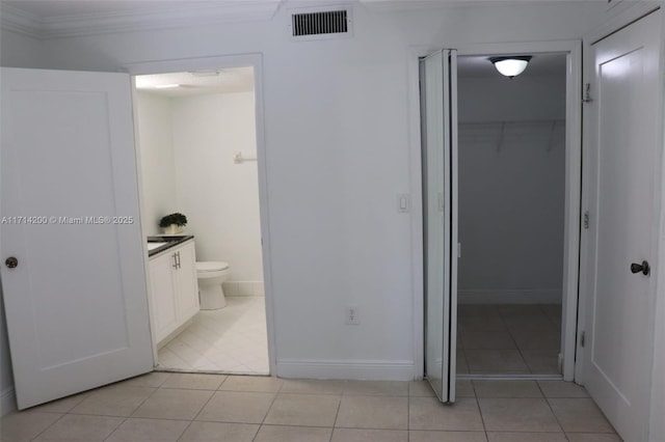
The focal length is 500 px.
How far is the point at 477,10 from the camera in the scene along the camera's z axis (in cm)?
284

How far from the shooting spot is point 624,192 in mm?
2408

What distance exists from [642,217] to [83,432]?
2.99 meters

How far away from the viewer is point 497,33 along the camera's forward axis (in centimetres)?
284

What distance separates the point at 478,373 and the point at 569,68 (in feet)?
6.30

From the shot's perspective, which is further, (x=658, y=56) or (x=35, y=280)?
(x=35, y=280)

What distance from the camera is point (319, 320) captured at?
316 centimetres

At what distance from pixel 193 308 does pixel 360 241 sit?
76.9 inches

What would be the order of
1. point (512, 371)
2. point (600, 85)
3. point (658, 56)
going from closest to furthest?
point (658, 56) → point (600, 85) → point (512, 371)

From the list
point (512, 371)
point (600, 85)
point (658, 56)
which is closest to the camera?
point (658, 56)

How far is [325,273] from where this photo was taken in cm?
312

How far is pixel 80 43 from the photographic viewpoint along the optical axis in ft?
10.5

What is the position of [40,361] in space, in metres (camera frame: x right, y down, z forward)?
(-1.74, 0.84, 2.96)

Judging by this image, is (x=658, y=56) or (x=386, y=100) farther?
(x=386, y=100)

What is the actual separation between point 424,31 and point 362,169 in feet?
2.86

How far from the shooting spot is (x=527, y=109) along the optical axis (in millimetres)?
4465

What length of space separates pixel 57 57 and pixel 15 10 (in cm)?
36

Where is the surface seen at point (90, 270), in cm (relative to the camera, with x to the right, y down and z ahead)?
(-149, 31, 308)

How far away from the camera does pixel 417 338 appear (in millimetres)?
3086

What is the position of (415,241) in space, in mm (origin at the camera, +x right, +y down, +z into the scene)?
(500, 123, 3012)

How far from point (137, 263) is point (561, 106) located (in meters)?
3.74

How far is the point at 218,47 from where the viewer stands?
9.97ft

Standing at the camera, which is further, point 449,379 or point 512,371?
point 512,371
